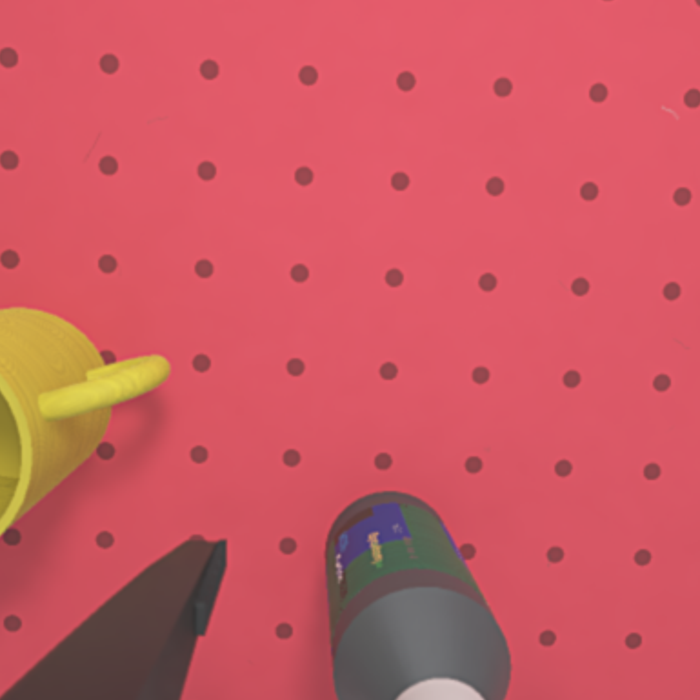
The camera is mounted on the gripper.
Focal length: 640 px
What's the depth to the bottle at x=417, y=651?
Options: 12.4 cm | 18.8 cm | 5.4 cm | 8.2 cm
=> 18.8 cm
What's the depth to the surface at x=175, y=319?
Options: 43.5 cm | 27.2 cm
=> 27.2 cm
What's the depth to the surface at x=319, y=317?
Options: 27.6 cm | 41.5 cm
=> 27.6 cm
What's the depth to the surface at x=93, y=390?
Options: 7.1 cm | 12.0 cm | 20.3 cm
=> 20.3 cm
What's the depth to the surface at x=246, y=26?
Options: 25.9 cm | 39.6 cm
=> 25.9 cm
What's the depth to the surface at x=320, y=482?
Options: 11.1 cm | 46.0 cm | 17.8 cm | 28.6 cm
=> 28.6 cm
